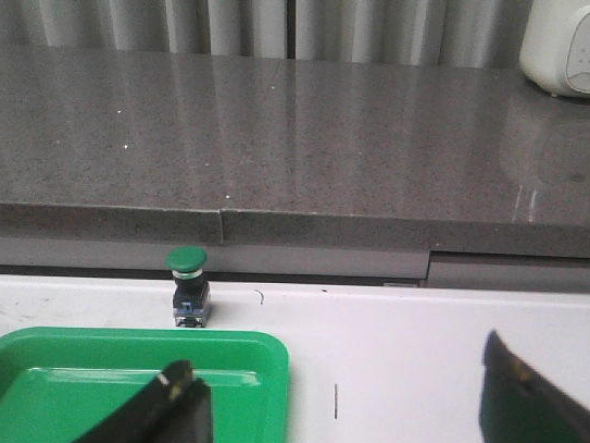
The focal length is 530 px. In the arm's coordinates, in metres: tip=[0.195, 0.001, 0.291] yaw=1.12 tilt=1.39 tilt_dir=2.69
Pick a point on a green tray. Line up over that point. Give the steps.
Green tray: pixel (55, 380)
Where the gripper would land: below the image
Gap right in the image ≈ -0.245 m
Gap up in the image ≈ 0.263 m
Image right, in the arm's axes = (cos(yaw), sin(yaw)) = (cos(1.12), sin(1.12)) = (0.436, 0.900)
Image up, in the arm's axes = (-sin(yaw), cos(yaw)) = (-0.900, 0.436)
Move = gap right × image right + gap up × image up = -0.245 × (0.436, 0.900) + 0.263 × (-0.900, 0.436) = (-0.344, -0.106) m
Goal = tip + move = (0.195, 0.001) + (-0.344, -0.106) = (-0.149, -0.105) m
Distance to move = √((-0.344)² + (-0.106)²) = 0.360 m
Lined up before moving (within 0.02 m)? 0.360 ≥ 0.02, so no
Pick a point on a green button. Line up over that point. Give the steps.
Green button: pixel (184, 258)
Where the gripper would land: below the image
Gap right in the image ≈ -0.145 m
Gap up in the image ≈ 0.350 m
Image right, in the arm's axes = (cos(yaw), sin(yaw)) = (cos(1.12), sin(1.12)) = (0.436, 0.900)
Image up, in the arm's axes = (-sin(yaw), cos(yaw)) = (-0.900, 0.436)
Move = gap right × image right + gap up × image up = -0.145 × (0.436, 0.900) + 0.350 × (-0.900, 0.436) = (-0.378, 0.022) m
Goal = tip + move = (0.195, 0.001) + (-0.378, 0.022) = (-0.183, 0.023) m
Distance to move = √((-0.378)² + 0.022²) = 0.379 m
Lined up before moving (within 0.02 m)? 0.379 ≥ 0.02, so no
